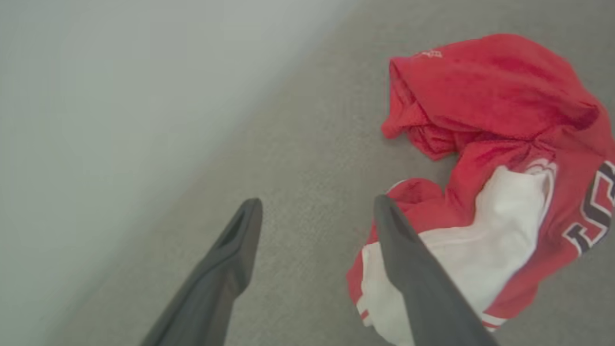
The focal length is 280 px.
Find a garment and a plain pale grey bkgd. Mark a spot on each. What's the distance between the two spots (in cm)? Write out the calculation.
Garment: at (492, 102), depth ≈ 20.1 cm
Plain pale grey bkgd: at (602, 343), depth ≈ 18.2 cm
Offset across the image ≈ 18.3 cm
Depth offset = 20.1 - 18.2 = 1.9 cm
Distance = sqrt(offset across the image^2 + depth offset^2) = sqrt(18.3^2 + 1.9^2) = 18.4 cm
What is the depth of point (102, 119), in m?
0.37
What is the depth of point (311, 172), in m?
0.29
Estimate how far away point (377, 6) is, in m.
0.39
